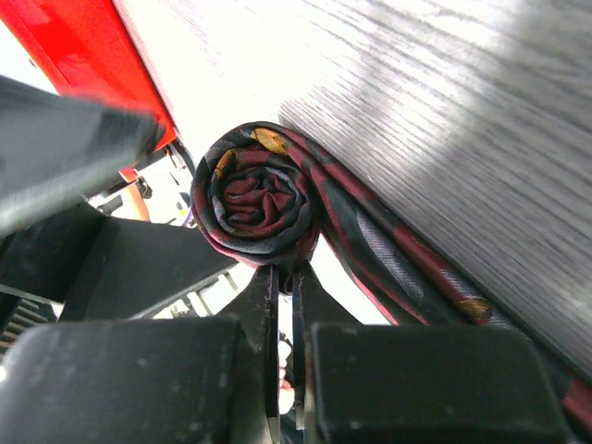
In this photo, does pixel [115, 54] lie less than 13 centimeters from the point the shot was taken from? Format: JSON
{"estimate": false}

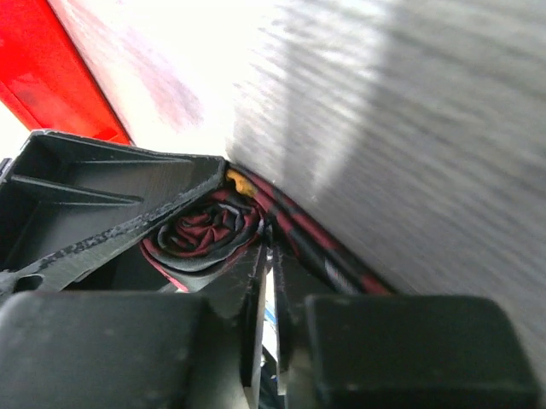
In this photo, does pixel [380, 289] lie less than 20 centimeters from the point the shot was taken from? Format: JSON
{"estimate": true}

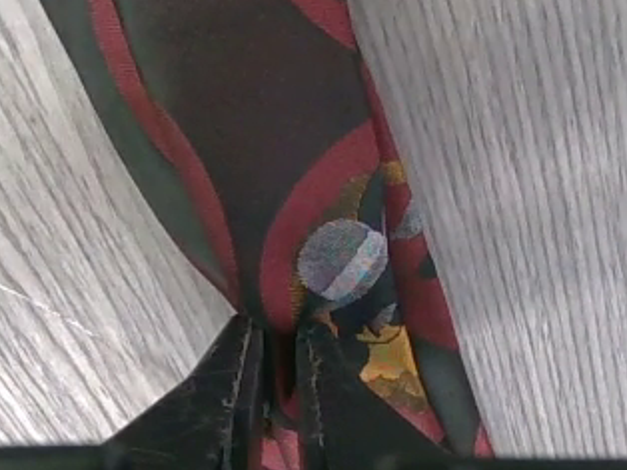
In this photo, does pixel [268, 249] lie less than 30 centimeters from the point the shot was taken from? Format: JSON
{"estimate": true}

